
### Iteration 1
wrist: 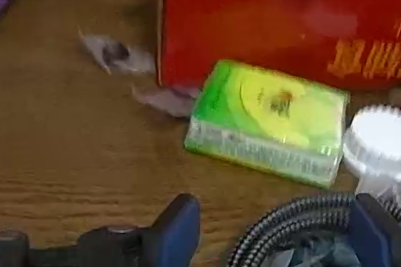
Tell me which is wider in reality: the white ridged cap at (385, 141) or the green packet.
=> The green packet.

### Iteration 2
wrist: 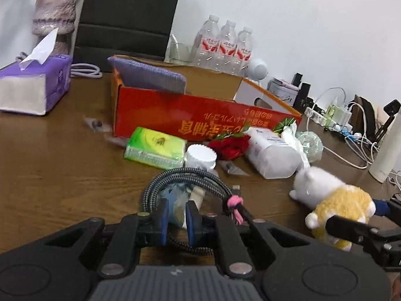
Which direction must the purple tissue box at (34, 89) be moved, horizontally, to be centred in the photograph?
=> Right.
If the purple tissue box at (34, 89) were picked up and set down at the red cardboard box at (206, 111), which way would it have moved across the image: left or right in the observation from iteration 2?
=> Right.
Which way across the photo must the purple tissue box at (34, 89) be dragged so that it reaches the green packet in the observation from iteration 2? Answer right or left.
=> Right.
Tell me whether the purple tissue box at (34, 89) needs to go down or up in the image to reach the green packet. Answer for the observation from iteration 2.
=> Down.
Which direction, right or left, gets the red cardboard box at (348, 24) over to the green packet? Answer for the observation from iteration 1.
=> Left.
